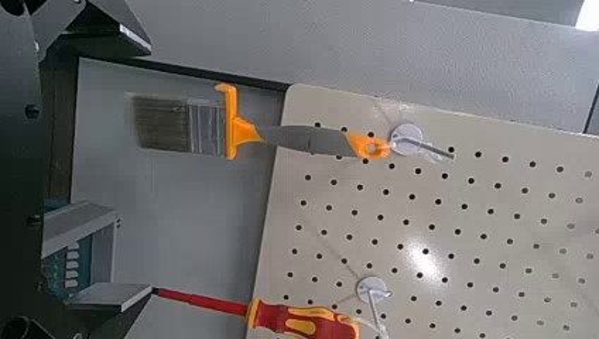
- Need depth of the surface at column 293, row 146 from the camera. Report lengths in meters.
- 0.266 meters.
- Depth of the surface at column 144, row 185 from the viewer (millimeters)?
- 380 millimeters.
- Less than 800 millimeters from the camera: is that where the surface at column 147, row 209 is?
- Yes.
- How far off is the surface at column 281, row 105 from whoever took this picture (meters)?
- 0.355 meters.
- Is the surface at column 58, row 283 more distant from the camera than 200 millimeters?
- Yes.
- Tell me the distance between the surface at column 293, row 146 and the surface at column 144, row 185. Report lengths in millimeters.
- 223 millimeters.
